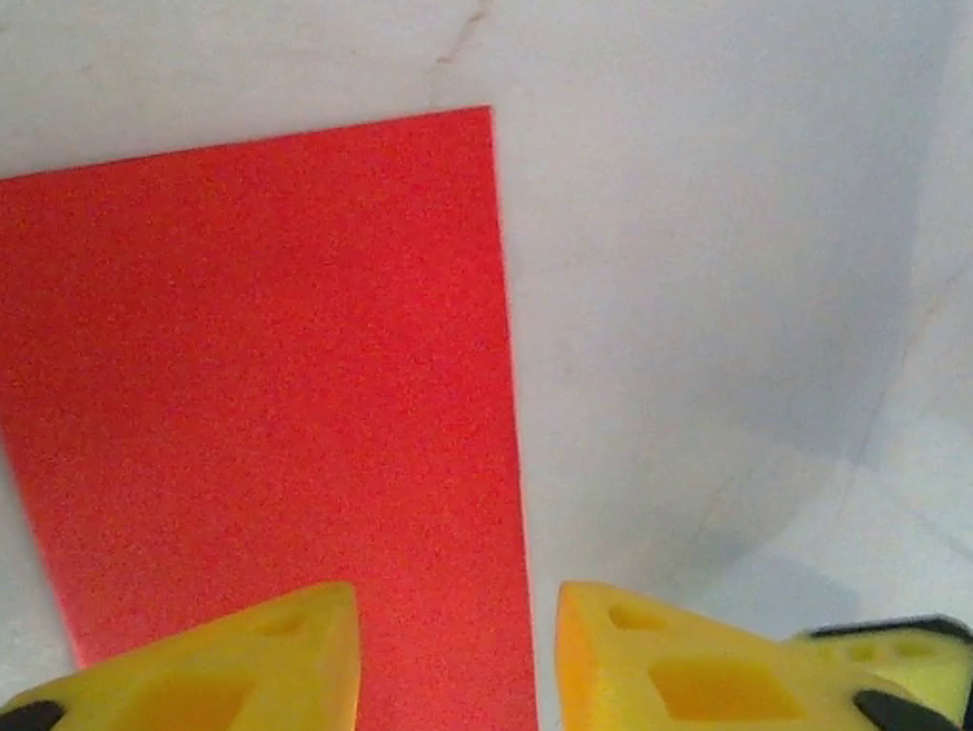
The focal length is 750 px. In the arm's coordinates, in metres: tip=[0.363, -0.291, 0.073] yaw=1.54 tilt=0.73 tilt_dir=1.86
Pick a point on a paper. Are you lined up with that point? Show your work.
Paper: at (231, 380)
Spot straight below the gripper: (263, 488)
Gap right in the picture ≈ -0.005 m
Gap up in the picture ≈ 0.021 m
Picture right, in the arm's axes = (cos(yaw), sin(yaw)) = (cos(1.54), sin(1.54)) = (0.031, 1.000)
Picture up, in the arm's axes = (-sin(yaw), cos(yaw)) = (-1.000, 0.031)
Move = gap right · picture right + gap up · picture up = -0.005 · (0.031, 1.000) + 0.021 · (-1.000, 0.031) = (-0.021, -0.004) m
Target = tip + move = (0.363, -0.291) + (-0.021, -0.004) = (0.342, -0.295) m
Distance to move = √((-0.021)² + (-0.004)²) = 0.021 m
Lined up (within 0.02 m)? 0.021 ≥ 0.02, so no
